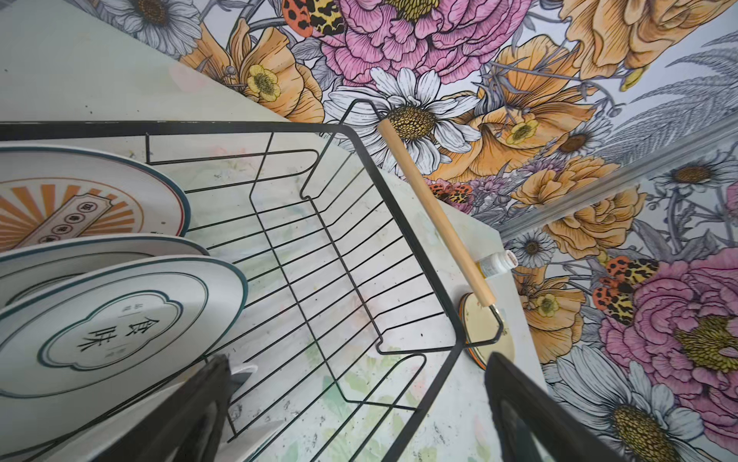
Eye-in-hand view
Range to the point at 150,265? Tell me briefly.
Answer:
The z-distance from the camera to the point at 150,265 is 0.169 m.
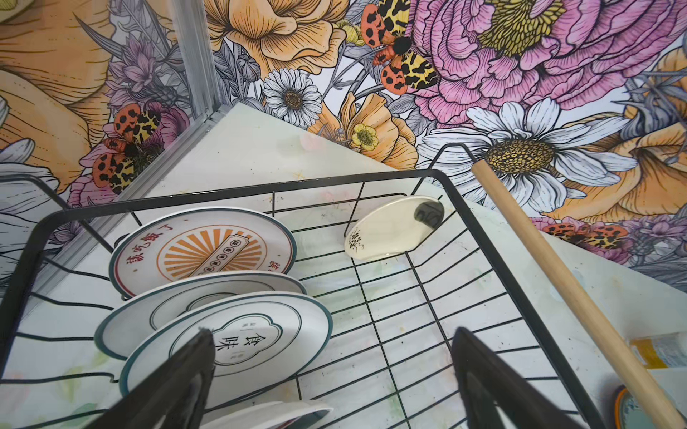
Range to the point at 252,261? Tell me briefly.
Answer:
The z-distance from the camera to the point at 252,261 is 0.298 m.
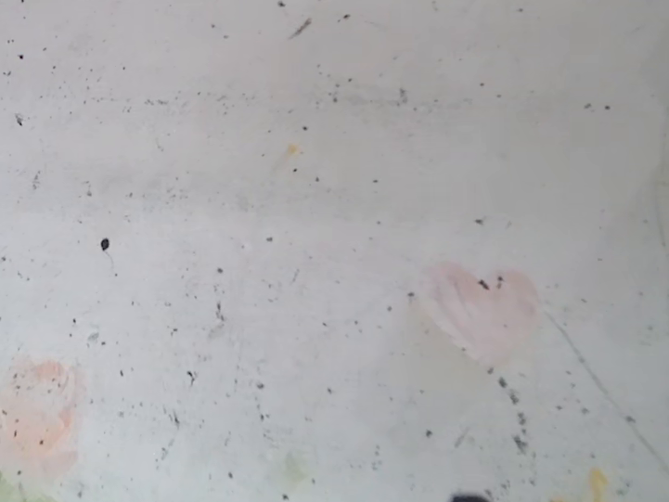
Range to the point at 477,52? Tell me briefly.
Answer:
The z-distance from the camera to the point at 477,52 is 0.265 m.
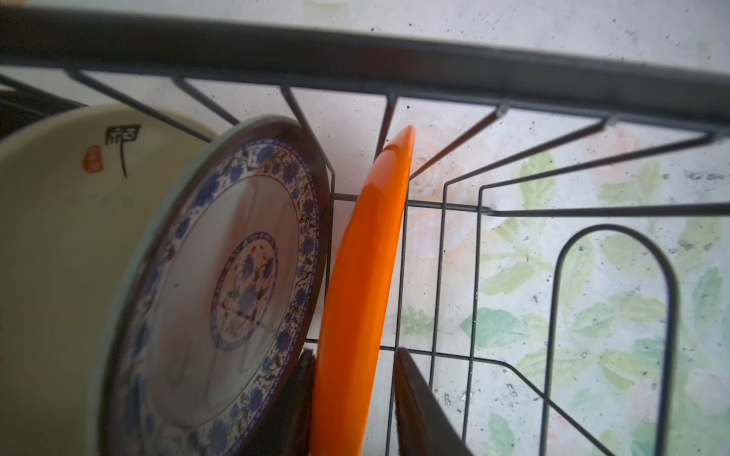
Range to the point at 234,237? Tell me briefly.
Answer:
The z-distance from the camera to the point at 234,237 is 0.102 m.
